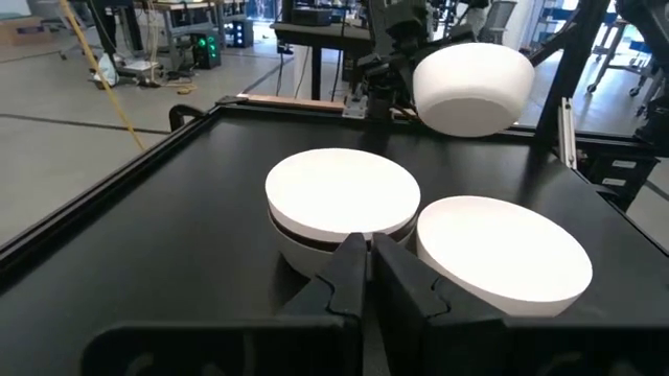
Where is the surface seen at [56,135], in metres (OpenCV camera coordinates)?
(-2.455, -0.492, 2.927)

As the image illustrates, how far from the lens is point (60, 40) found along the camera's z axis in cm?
574.2

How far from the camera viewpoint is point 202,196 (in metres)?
0.487

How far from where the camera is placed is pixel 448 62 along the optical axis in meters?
0.388

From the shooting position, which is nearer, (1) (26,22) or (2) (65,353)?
(2) (65,353)

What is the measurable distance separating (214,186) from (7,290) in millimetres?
253

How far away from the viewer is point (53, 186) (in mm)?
2245

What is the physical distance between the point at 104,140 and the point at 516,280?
3.449 metres

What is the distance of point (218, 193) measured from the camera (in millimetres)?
497

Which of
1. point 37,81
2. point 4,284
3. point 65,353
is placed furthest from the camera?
point 37,81

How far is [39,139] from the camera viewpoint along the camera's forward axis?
2.844 metres

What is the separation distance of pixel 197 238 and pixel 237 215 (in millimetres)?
62

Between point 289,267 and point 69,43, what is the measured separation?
749.8cm

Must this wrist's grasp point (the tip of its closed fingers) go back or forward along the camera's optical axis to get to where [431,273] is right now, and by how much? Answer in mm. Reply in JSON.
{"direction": "back", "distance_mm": 34}

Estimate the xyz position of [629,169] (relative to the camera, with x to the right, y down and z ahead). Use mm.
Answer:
(637, -47, 728)

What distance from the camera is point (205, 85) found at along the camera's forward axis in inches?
178.87

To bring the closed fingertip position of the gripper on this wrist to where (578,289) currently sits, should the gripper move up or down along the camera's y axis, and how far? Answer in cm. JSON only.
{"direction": "down", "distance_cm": 5.8}

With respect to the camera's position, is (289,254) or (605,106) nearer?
(289,254)

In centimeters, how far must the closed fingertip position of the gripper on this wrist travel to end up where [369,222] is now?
18.5

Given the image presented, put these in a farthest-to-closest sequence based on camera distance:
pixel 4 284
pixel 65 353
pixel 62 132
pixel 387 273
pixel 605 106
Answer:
pixel 605 106
pixel 62 132
pixel 4 284
pixel 65 353
pixel 387 273

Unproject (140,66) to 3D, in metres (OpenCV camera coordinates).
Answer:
(-2.718, -1.729, 4.627)

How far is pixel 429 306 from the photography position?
0.061 metres

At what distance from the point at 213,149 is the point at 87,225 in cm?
25.3

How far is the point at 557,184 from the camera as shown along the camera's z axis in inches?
22.48

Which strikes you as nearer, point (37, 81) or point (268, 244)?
point (268, 244)

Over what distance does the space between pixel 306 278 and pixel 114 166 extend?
2731 millimetres

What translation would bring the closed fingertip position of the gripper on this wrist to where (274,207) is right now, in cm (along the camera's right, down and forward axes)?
(-6.8, -0.5, 20.0)
